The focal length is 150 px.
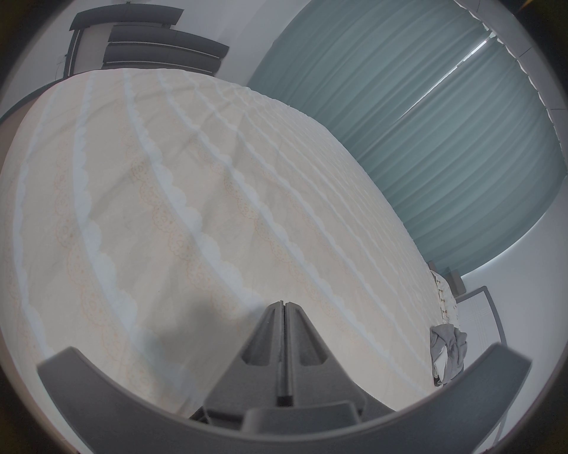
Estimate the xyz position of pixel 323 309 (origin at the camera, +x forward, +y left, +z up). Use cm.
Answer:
(15.5, -4.5, -9.2)

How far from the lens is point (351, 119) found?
1160 millimetres

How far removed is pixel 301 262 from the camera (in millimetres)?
171

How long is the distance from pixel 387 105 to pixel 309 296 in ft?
5.328

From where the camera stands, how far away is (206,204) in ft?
0.443

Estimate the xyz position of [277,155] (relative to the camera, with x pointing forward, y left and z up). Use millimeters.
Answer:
(272, 11, 136)

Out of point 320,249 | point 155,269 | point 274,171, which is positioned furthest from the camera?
point 274,171

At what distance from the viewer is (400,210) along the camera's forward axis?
1210mm

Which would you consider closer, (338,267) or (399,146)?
(338,267)

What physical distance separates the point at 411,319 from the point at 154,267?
514 mm

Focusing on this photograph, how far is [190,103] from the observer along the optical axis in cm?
20.6

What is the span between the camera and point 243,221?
0.153 metres

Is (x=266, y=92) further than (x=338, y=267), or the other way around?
(x=266, y=92)

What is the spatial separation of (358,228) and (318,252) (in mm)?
175

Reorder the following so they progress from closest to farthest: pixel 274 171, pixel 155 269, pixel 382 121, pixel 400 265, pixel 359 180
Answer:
pixel 155 269, pixel 274 171, pixel 400 265, pixel 359 180, pixel 382 121

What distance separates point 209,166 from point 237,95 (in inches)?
14.27

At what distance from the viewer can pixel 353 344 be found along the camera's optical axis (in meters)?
0.150

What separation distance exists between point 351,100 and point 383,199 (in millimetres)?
1049

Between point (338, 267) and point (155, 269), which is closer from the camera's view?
point (155, 269)

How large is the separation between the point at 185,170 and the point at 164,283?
0.112 m

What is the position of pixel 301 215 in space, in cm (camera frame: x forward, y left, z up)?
(21.5, -2.5, 1.6)

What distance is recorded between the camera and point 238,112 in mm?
287

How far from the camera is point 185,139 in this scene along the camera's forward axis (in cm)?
15.8
